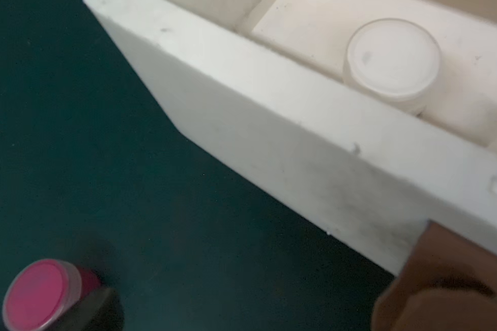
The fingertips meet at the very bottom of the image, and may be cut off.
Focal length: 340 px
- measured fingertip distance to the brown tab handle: 45 mm.
